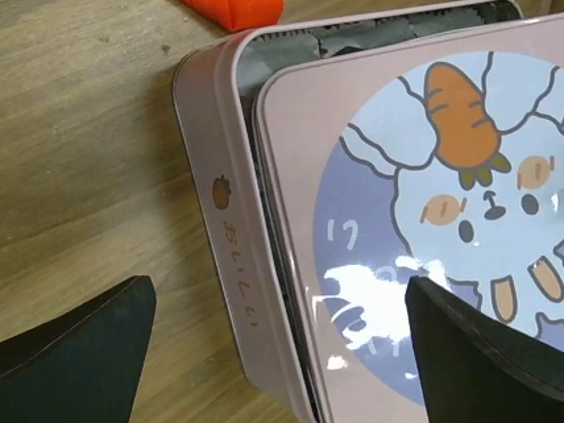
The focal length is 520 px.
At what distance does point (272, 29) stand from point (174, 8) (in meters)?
0.06

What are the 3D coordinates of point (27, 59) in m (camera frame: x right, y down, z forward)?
(-0.098, -0.058, 0.201)

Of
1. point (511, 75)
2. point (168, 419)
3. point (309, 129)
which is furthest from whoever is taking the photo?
point (168, 419)

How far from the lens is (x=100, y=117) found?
218 millimetres

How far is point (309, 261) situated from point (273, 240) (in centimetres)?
1.7

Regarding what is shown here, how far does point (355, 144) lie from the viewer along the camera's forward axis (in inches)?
7.78

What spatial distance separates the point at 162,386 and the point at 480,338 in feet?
0.62

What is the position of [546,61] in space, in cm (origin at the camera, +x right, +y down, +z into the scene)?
(11.3, -6.4, 21.7)

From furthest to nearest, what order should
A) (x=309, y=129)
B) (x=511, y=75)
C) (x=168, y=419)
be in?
1. (x=168, y=419)
2. (x=511, y=75)
3. (x=309, y=129)

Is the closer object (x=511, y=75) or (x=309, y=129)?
(x=309, y=129)

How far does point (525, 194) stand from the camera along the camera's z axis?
215mm

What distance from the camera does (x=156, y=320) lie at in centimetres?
24.1

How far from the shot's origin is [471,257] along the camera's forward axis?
0.687 feet

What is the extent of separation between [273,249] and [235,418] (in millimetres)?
119

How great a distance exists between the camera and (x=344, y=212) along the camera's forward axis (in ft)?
0.65

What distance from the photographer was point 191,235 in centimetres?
24.6

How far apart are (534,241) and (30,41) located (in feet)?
0.72

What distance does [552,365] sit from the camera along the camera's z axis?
0.08m

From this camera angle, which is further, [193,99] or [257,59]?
[193,99]

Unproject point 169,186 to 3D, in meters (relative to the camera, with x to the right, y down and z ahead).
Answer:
(-0.051, -0.011, 0.238)

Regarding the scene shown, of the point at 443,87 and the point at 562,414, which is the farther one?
the point at 443,87

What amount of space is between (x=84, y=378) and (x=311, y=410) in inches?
4.99

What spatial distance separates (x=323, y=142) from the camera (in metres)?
0.20
